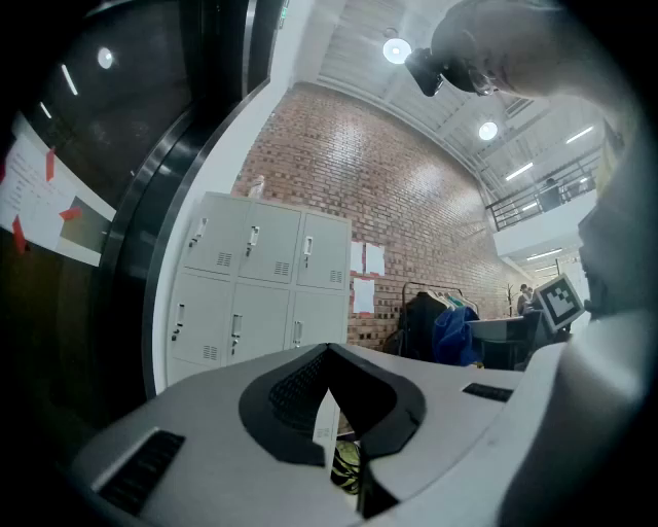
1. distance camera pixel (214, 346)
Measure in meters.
0.566 meters
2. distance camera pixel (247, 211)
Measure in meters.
0.760 meters
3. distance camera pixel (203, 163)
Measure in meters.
0.618 meters
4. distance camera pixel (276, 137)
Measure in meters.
1.443 meters
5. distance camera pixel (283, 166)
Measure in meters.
1.374 meters
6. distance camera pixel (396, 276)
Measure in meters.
1.463 meters
